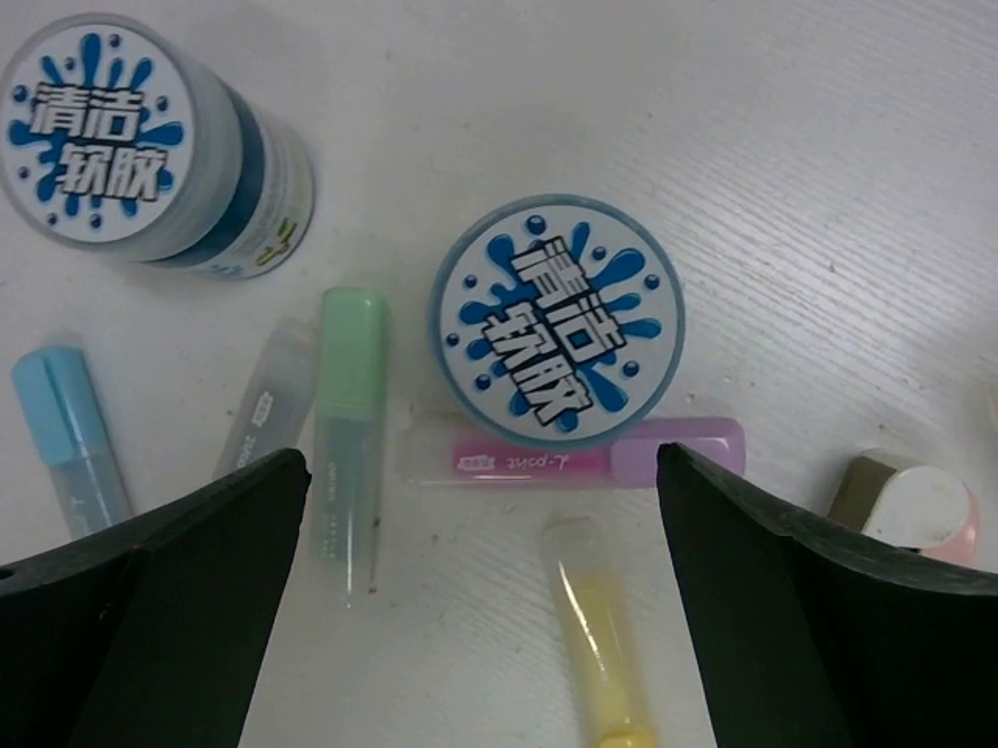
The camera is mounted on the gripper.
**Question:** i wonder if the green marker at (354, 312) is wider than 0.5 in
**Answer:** Yes.

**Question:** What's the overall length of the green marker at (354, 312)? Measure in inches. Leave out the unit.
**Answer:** 4.5

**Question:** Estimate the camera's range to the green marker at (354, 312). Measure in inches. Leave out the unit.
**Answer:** 8.4

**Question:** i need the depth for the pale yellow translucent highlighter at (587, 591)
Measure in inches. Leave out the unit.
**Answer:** 8.7

